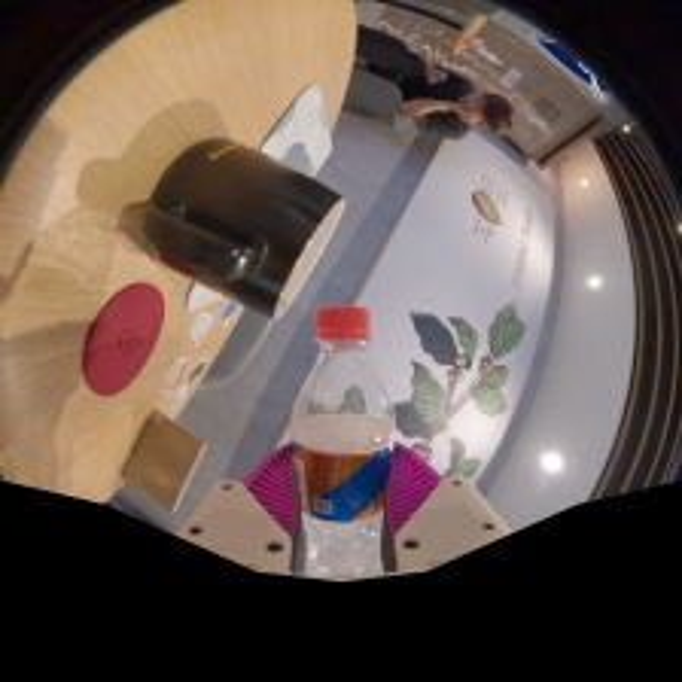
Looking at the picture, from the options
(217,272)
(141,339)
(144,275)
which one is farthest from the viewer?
(141,339)

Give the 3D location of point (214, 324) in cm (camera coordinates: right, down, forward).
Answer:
(-17.9, -2.2, 34.7)

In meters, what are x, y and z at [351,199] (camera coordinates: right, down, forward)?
(0.055, -0.742, 1.271)

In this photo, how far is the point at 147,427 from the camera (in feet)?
0.77

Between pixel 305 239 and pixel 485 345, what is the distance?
146.2 cm

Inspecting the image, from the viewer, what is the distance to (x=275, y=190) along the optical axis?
106mm

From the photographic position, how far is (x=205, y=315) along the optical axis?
0.963ft

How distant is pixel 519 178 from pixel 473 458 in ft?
7.06

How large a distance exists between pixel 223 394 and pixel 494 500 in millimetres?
1784

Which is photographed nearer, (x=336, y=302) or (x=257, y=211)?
(x=257, y=211)

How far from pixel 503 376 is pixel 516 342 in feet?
0.74

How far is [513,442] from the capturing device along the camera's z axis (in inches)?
53.89

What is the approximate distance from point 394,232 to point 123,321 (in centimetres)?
131.4

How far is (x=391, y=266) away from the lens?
4.089 ft

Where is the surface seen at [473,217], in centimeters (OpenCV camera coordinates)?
(80.7, -74.6, 135.7)

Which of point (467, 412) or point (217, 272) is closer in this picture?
point (217, 272)

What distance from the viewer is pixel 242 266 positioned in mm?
97

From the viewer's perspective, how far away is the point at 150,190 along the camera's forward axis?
9.6 centimetres

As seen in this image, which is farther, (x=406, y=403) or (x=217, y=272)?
(x=406, y=403)

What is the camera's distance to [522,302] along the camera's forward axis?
1395 millimetres

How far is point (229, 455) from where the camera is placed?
3.724ft

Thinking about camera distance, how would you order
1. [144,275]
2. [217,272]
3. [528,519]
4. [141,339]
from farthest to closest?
[528,519] → [141,339] → [144,275] → [217,272]

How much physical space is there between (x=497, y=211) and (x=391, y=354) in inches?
49.25
